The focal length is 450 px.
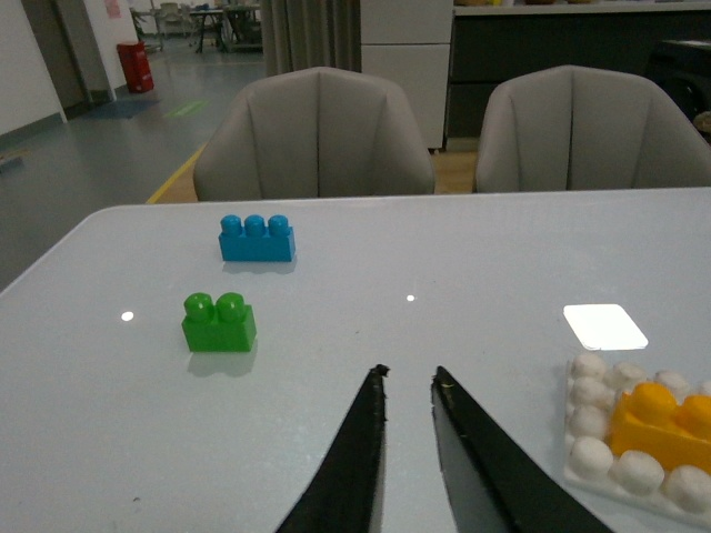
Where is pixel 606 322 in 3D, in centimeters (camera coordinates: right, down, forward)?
(27.7, 5.4, 48.6)

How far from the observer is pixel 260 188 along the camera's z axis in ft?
3.193

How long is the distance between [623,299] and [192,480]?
495 millimetres

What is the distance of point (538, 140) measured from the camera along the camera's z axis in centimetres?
91.8

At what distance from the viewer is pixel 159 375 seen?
0.437 metres

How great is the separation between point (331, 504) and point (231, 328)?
39.4cm

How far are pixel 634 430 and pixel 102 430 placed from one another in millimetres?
429

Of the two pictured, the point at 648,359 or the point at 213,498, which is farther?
the point at 648,359

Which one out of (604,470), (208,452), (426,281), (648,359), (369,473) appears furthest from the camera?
(426,281)

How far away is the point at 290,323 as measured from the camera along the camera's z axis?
49.8 centimetres

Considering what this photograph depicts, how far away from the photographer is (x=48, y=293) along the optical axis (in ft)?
1.871

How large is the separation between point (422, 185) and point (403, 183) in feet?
0.130

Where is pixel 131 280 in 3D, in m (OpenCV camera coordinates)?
(-0.297, 0.009, 0.587)

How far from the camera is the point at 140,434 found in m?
0.381

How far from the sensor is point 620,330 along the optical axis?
0.475 meters

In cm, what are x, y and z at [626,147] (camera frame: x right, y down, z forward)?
(56.3, -26.3, 91.4)

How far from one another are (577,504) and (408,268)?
53.3cm

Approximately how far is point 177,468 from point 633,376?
38.9cm

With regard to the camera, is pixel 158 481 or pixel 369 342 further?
pixel 369 342

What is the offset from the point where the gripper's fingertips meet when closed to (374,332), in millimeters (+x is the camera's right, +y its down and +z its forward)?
(12, 43, 382)

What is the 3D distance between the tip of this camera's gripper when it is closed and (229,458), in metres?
0.307

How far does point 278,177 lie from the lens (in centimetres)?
96.9

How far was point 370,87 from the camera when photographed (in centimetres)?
91.5

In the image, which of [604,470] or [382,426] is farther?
[604,470]

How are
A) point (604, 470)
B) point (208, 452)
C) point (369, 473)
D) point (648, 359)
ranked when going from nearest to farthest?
point (369, 473), point (604, 470), point (208, 452), point (648, 359)

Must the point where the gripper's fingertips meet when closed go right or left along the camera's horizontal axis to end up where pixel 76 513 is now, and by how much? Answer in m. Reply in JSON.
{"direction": "left", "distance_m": 0.215}

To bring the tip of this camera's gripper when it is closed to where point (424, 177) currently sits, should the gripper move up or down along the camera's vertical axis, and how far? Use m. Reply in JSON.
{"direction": "up", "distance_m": 0.207}
